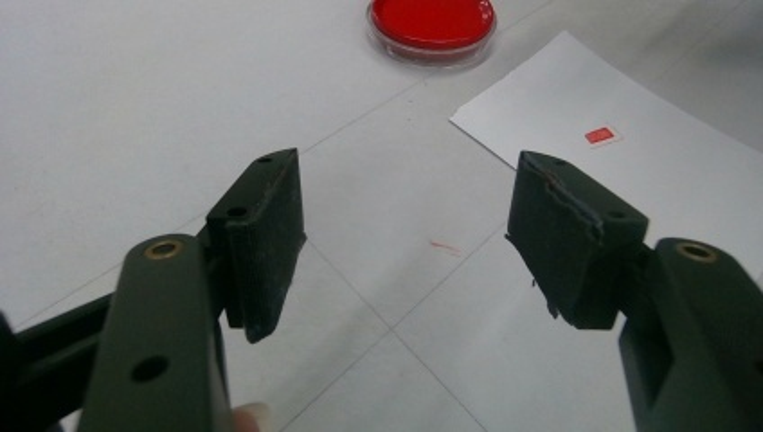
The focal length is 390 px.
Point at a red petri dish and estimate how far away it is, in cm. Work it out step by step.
Pixel: (432, 31)
Edge pixels: (371, 32), (492, 32)
Size in pixels = 492 - 371 = 121 px
Physical size ~ 7.1 cm
Distance = focal length * physical size / size in pixels = 390 * 7.1 / 121 = 22.9 cm
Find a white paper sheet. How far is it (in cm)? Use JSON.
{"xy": [682, 171], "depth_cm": 19.0}
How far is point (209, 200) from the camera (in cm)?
17.3
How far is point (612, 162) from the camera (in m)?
0.192
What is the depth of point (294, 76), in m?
0.223
